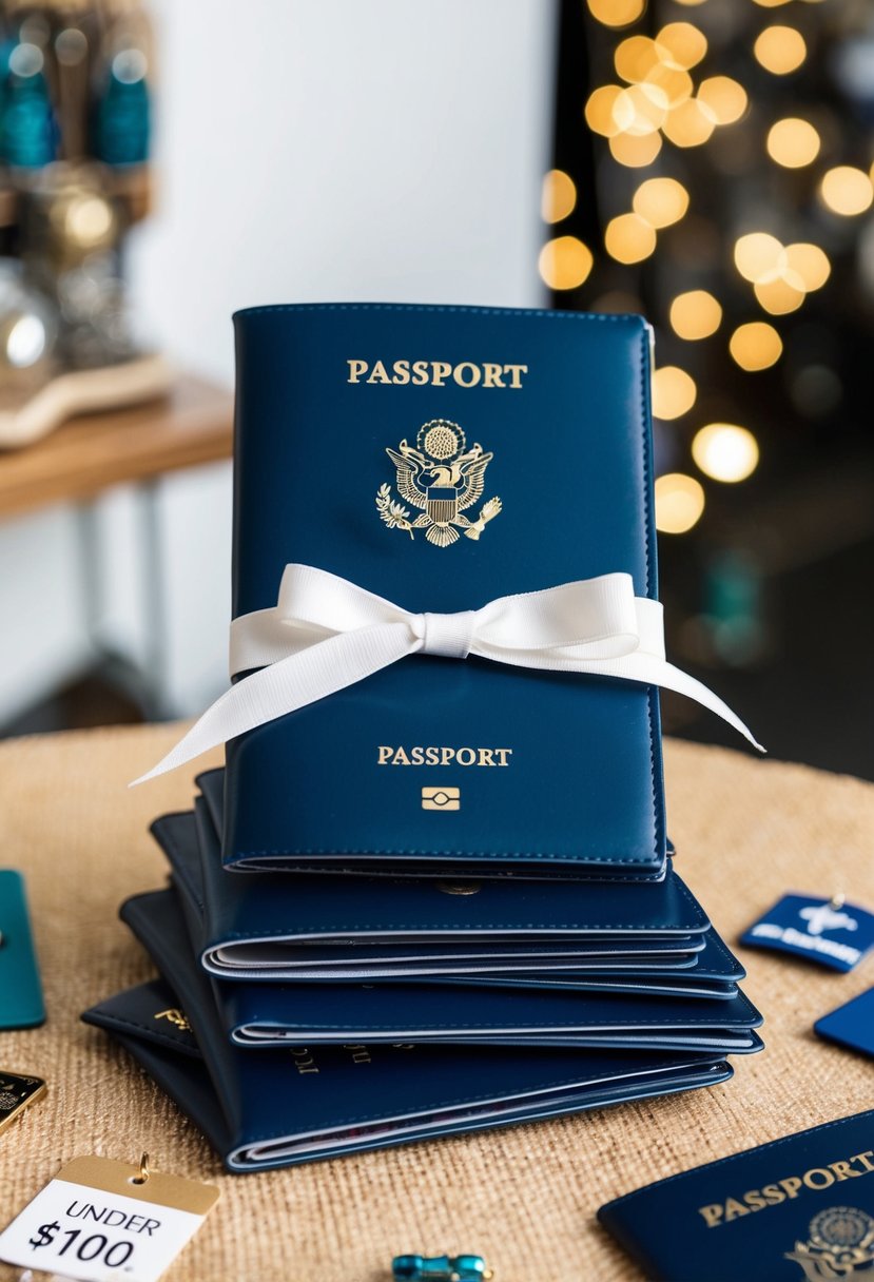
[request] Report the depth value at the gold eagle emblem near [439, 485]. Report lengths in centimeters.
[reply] About 53.3 centimeters.
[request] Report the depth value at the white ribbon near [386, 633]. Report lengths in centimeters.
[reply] About 51.5 centimeters.
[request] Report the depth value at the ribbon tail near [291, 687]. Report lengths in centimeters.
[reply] About 51.4 centimeters.
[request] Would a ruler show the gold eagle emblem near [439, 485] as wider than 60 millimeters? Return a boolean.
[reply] False
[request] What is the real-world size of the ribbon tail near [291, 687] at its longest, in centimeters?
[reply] 7.5 centimeters, roughly.
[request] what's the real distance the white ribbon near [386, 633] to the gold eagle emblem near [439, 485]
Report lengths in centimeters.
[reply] 4.2 centimeters or so.
